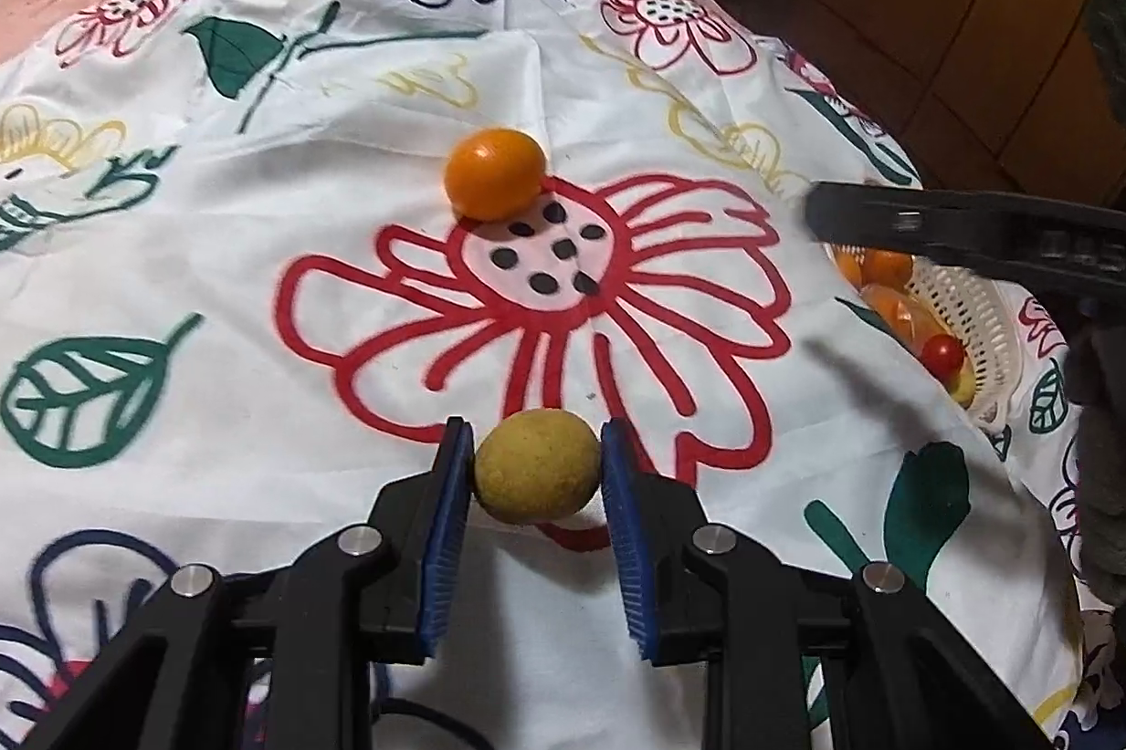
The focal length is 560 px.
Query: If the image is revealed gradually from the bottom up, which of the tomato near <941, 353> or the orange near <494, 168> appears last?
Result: the orange
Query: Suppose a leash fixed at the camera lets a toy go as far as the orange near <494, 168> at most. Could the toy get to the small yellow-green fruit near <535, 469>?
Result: yes
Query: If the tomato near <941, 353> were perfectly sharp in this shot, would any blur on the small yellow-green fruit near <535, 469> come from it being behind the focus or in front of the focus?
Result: in front of the focus
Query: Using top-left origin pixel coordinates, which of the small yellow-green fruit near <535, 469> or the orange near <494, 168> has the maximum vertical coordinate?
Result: the small yellow-green fruit
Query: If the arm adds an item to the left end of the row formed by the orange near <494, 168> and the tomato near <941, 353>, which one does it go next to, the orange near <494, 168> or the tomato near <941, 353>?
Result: the orange
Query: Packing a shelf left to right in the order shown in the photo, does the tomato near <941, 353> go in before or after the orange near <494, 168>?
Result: after
